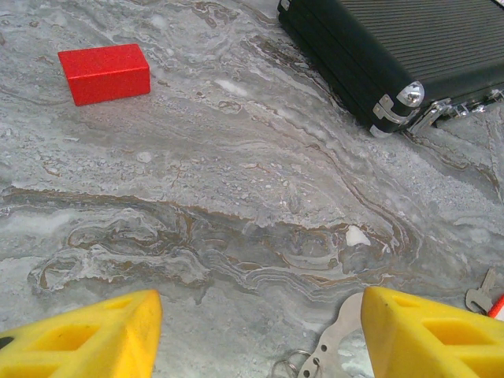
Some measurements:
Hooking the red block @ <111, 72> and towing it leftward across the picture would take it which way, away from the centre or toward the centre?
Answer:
away from the centre
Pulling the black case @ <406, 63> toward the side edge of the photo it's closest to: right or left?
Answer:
right
